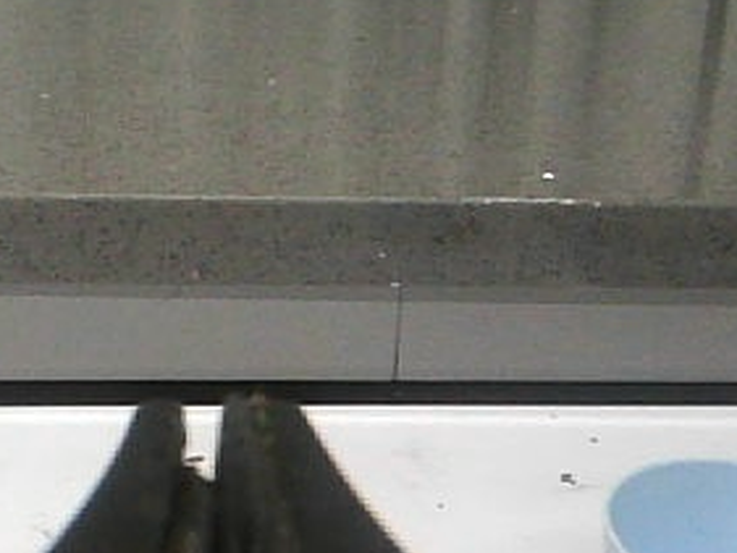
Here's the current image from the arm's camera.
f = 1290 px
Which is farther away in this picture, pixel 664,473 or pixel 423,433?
Pixel 423,433
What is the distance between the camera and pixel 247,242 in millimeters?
522 mm
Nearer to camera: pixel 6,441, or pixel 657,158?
Pixel 6,441
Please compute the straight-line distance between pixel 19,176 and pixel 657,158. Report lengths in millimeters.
282 mm
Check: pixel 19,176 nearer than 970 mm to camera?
Yes
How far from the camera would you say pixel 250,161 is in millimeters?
556 mm
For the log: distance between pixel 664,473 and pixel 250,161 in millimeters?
247 mm
